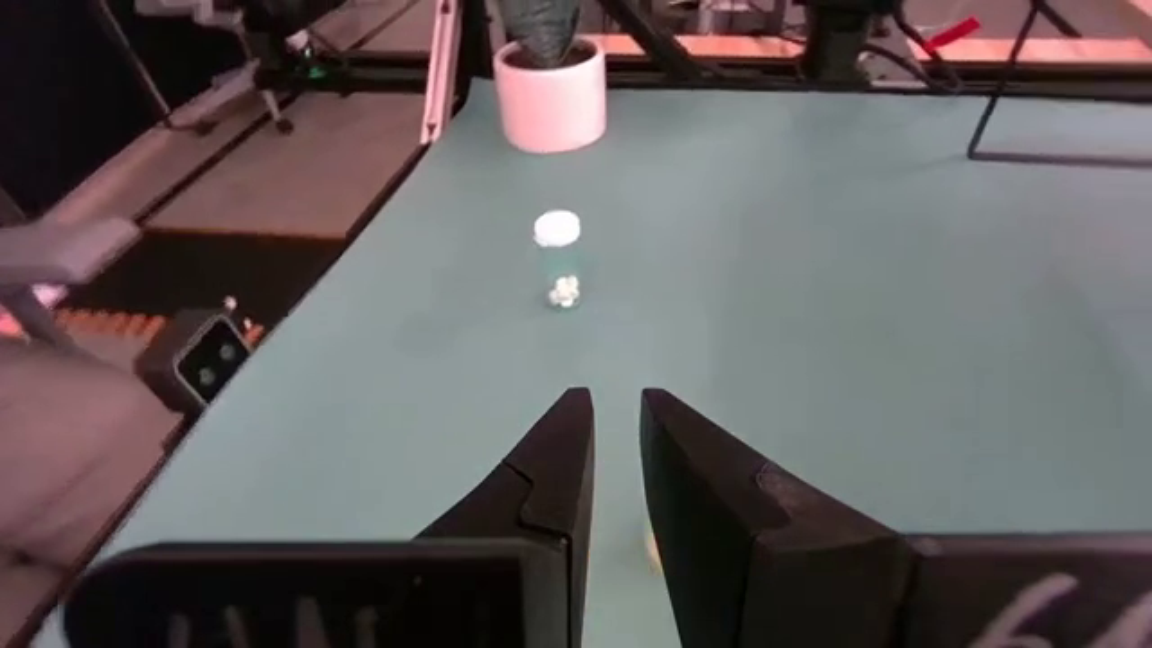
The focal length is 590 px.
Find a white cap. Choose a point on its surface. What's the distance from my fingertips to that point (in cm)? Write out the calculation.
Where the fingertips would meet: at (628, 421), depth ≈ 10.9 cm
White cap: at (558, 225), depth ≈ 34.7 cm
Ahead = object depth − fingertip depth = 34.7 − 10.9 = 23.8 cm
Right of the fingertips ≈ -1.8 cm
Down from the fingertips ≈ -7.5 cm
Straight-line distance = √(ahead² + right² + down²) = √(23.8² + (-1.8)² + (-7.5)²) = 25.0 cm
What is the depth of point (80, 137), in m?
2.37
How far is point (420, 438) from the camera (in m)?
0.32
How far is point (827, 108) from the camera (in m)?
0.54
